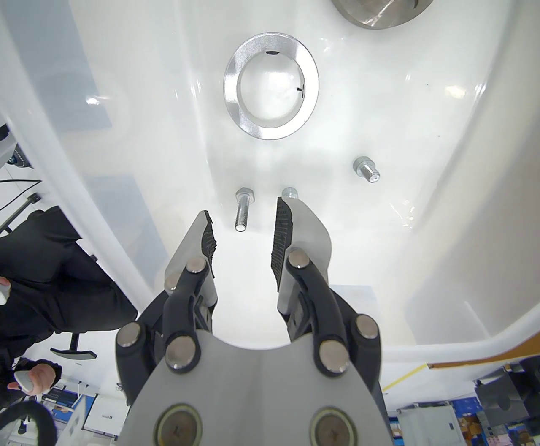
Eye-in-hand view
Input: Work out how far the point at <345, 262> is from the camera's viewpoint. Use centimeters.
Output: I'd estimate 19.9 centimeters.
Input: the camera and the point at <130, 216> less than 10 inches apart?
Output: yes
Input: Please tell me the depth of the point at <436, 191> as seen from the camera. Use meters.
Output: Estimated at 0.143 meters.
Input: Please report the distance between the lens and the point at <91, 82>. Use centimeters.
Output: 11.9 centimeters, roughly.
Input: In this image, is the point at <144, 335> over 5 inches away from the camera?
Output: no
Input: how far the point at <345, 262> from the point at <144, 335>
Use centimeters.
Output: Close to 18.2 centimeters.
